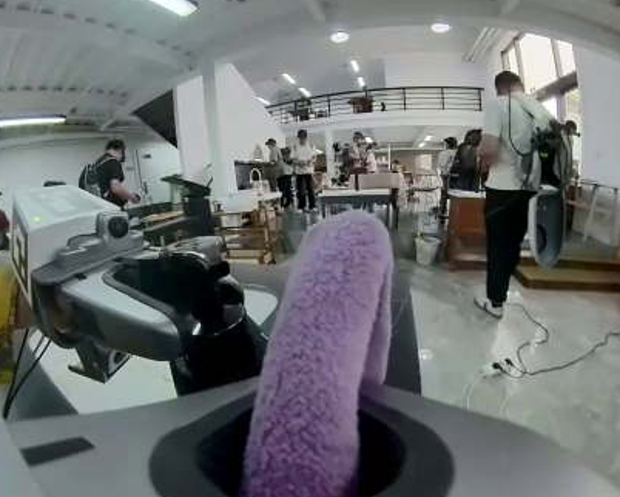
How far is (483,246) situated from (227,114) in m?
3.683

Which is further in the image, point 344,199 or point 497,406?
point 344,199

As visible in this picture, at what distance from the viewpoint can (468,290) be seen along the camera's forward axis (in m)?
1.796

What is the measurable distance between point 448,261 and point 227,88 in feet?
12.499

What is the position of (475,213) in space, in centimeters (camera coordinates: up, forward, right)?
(35.0, 197.0, 159.5)

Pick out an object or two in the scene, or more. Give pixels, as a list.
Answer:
- dispenser (205, 315)
- purple fluffy cloth (313, 375)

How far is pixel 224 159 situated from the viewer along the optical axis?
2.990 m

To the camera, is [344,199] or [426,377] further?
[344,199]

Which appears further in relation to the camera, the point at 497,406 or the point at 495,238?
the point at 495,238

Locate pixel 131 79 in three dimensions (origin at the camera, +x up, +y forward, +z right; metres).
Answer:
(2.740, 2.708, -2.808)

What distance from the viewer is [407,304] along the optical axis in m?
0.312

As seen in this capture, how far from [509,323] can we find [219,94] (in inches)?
157.81

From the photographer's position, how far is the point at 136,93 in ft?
10.051

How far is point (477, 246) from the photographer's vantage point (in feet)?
7.303

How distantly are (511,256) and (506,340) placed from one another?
55.5 cm

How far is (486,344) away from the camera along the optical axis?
1.179 m

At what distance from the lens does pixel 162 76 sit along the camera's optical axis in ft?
9.089

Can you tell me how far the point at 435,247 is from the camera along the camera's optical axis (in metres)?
2.312
